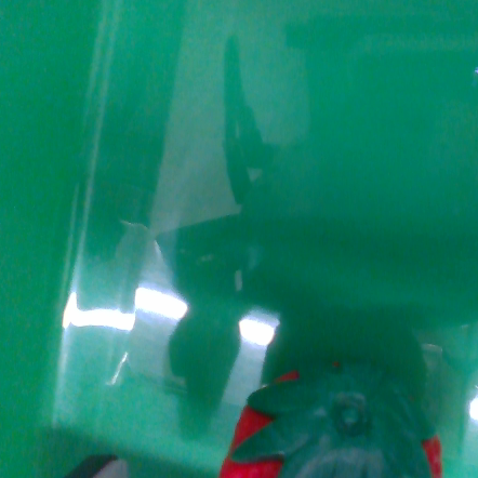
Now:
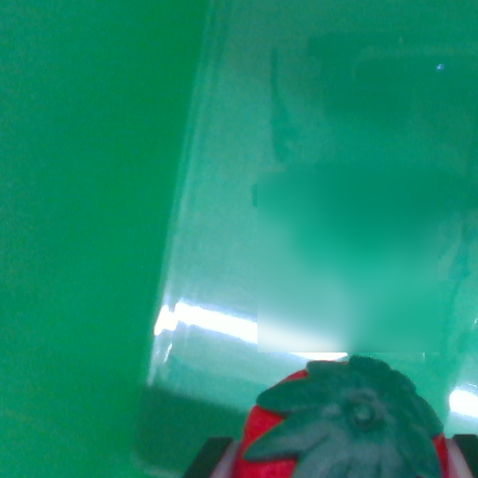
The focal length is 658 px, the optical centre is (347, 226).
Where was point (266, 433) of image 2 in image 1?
moved
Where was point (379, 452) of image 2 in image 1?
moved
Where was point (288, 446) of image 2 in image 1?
moved
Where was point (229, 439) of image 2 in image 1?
on the gripper
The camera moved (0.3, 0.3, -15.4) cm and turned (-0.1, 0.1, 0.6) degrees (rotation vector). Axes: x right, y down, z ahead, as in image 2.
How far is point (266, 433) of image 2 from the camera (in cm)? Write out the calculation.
Match in image 1: it moved, so can't triangulate
Depth ~ 12.5 cm
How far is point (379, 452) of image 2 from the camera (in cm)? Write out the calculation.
Match in image 1: it moved, so can't triangulate
Depth ~ 12.0 cm
